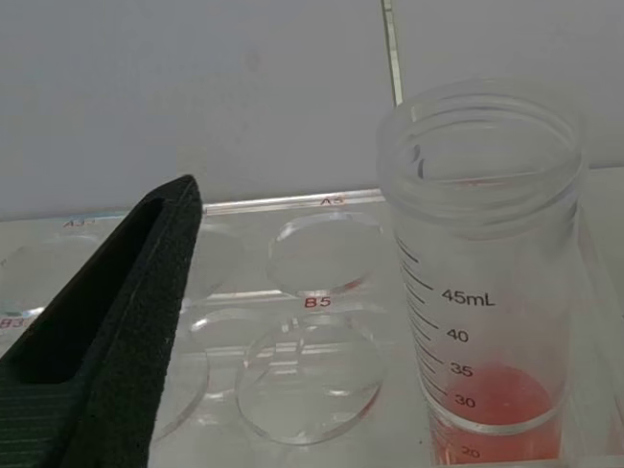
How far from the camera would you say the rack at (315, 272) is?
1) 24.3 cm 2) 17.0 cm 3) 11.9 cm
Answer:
1
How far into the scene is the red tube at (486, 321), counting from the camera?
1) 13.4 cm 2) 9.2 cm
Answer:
2
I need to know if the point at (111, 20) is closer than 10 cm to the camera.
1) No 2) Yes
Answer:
1
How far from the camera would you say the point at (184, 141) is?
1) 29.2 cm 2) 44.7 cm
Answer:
1
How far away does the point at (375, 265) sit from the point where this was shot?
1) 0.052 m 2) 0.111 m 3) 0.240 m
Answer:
3
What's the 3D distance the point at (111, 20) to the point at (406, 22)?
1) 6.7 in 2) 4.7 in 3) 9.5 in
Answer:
2
